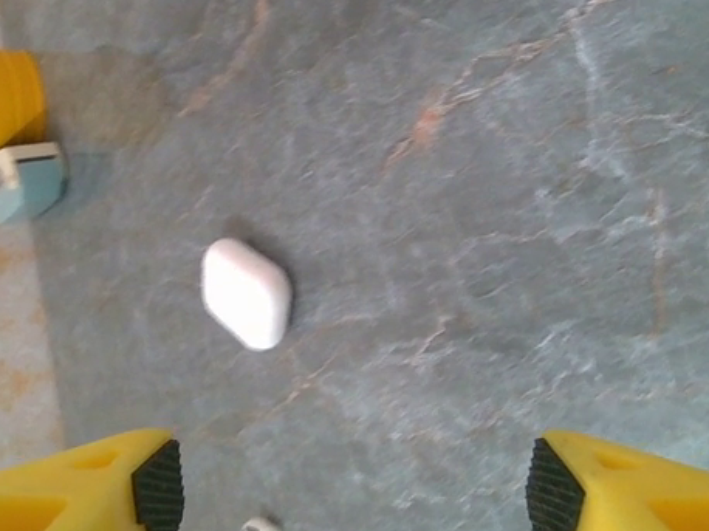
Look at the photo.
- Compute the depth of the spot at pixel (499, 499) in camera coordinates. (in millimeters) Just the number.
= 223
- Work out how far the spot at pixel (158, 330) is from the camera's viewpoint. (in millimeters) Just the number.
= 421
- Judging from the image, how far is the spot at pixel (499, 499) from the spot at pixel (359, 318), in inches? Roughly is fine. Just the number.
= 3
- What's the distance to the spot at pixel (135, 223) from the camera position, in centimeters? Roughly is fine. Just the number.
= 42
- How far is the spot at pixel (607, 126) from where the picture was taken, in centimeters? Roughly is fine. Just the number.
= 17
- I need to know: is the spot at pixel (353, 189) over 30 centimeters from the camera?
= No
